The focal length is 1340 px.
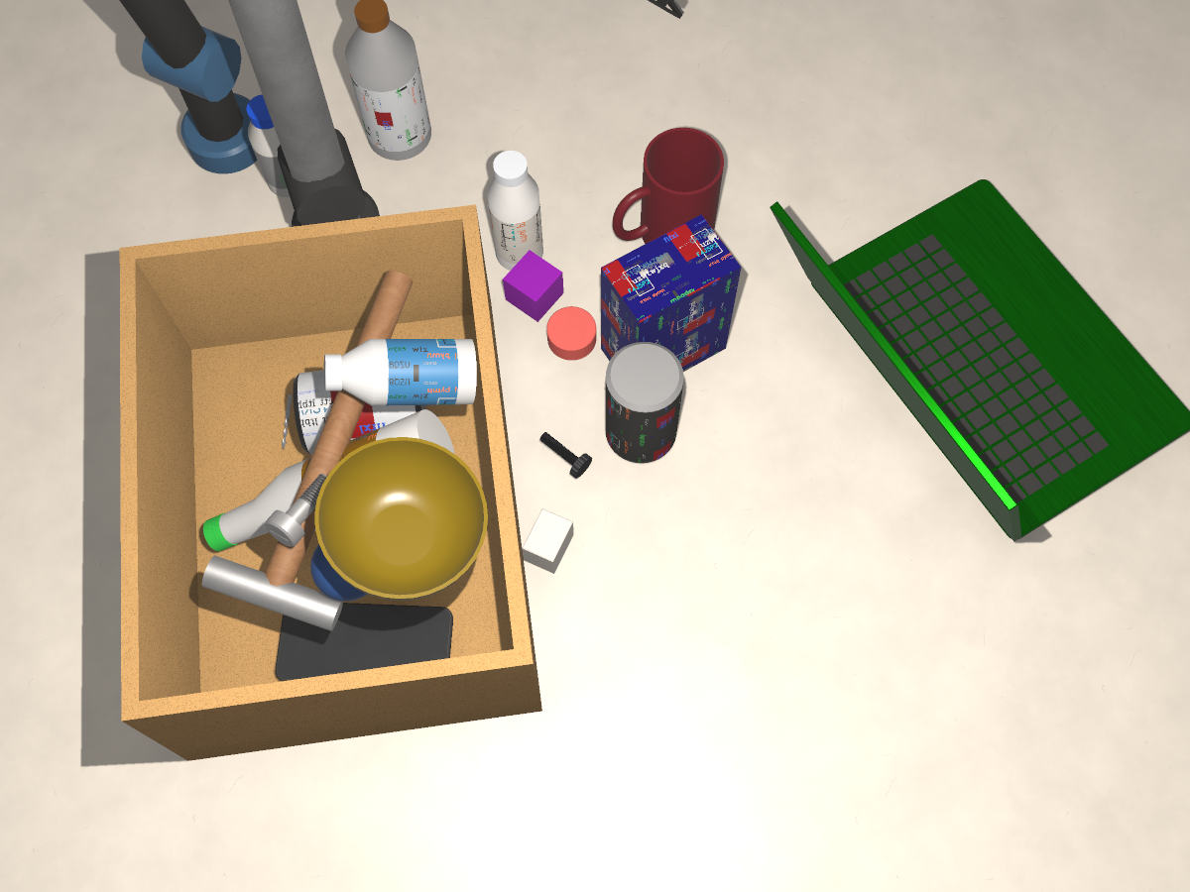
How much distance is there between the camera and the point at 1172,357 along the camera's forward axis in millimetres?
1269

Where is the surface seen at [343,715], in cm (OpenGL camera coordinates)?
(-19.7, -21.1, -105.1)

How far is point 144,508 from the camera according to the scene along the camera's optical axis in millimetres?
1051

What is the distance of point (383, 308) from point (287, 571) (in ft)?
0.776

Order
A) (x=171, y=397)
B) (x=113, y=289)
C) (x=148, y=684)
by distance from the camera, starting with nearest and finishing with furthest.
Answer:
(x=148, y=684), (x=171, y=397), (x=113, y=289)

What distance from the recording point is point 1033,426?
1.228 meters

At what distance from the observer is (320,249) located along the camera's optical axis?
3.756ft

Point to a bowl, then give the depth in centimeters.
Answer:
[401,518], 107.9 centimeters

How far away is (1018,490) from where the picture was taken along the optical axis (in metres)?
1.204

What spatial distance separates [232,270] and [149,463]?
18.7 cm

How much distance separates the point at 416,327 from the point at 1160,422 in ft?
2.286

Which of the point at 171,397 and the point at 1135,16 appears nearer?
the point at 171,397

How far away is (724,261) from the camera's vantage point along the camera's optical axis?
113.5 centimetres

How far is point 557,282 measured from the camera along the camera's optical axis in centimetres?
126.8

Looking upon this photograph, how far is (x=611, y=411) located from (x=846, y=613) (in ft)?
0.890

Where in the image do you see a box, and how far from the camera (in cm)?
(671, 294), 112.3 cm

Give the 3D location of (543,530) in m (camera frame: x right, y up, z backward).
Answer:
(-0.044, -0.074, -1.167)

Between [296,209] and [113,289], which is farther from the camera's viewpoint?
[113,289]

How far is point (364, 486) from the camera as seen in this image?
3.520ft
